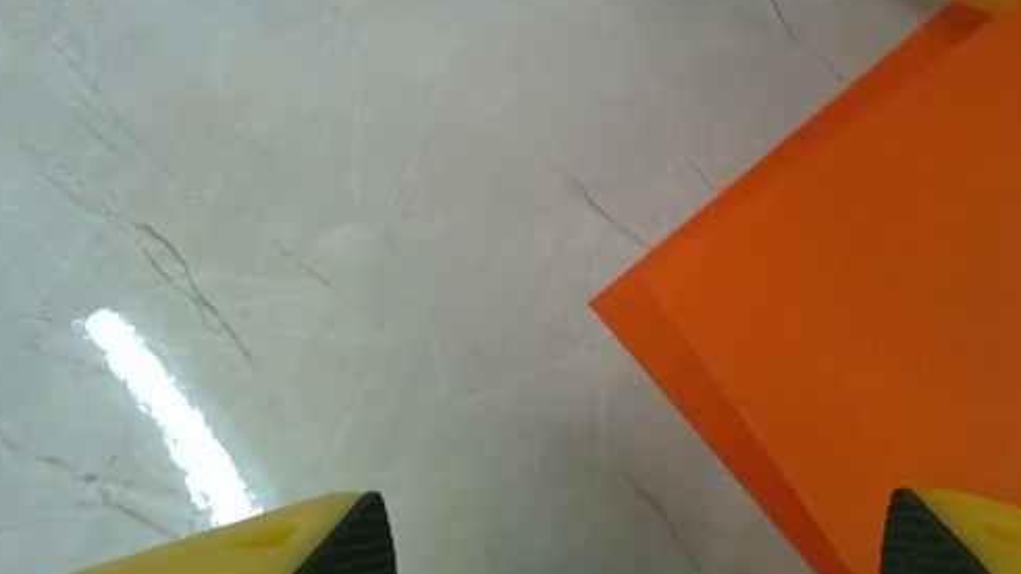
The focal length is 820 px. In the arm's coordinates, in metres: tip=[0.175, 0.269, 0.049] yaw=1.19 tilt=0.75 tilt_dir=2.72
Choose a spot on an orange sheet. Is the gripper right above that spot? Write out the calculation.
Orange sheet: at (1005, 283)
Spot straight below the gripper: (630, 514)
Error right in the picture: about 0.048 m
Error up in the picture: about 0.029 m
Picture right, in the arm's axes = (cos(yaw), sin(yaw)) = (cos(1.19), sin(1.19)) = (0.372, 0.928)
Picture up, in the arm's axes = (-sin(yaw), cos(yaw)) = (-0.928, 0.372)
Move = error right * picture right + error up * picture up = 0.048 * (0.372, 0.928) + 0.029 * (-0.928, 0.372) = (-0.009, 0.055) m
Goal = tip + move = (0.175, 0.269) + (-0.009, 0.055) = (0.166, 0.324) m
Distance to move = sqrt((-0.009)^2 + 0.055^2) = 0.056 m
Lined up (within 0.02 m)? 0.056 >= 0.02, so no
